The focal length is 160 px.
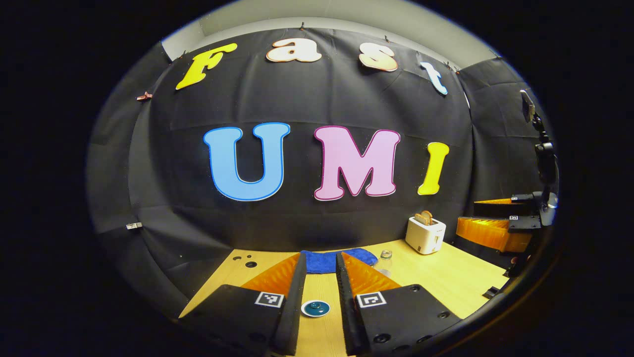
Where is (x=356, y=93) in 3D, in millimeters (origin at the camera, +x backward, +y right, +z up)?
(-526, 157, 393)

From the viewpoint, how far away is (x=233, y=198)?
0.525 metres

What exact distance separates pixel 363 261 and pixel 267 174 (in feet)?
1.770

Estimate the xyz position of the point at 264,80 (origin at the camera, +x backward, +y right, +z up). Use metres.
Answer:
(-0.477, -0.206, 0.445)

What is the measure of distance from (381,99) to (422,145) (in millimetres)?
294

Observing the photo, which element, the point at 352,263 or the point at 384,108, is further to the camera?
the point at 384,108

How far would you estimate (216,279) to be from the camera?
0.408 meters

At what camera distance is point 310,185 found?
0.569 meters

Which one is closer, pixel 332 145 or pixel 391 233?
pixel 332 145

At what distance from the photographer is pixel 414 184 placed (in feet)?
2.004

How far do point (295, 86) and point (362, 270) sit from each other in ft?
2.101

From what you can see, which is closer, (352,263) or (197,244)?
(352,263)

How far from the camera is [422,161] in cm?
59.0

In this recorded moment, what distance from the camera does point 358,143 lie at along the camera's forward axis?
1.793 feet

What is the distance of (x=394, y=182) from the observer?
0.594m

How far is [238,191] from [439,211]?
0.982 meters

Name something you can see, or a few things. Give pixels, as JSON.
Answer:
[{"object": "teacup lid", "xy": [315, 308]}]

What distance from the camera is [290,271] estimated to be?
10.4 cm
